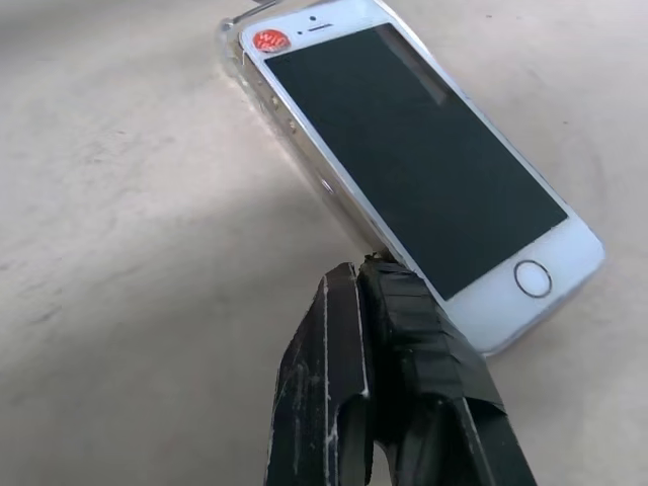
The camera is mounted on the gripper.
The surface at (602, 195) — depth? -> 5.3 in
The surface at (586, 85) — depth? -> 6.0 in
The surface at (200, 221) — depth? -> 4.7 in
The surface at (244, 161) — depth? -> 5.0 in
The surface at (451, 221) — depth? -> 4.4 in
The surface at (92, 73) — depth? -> 5.2 in
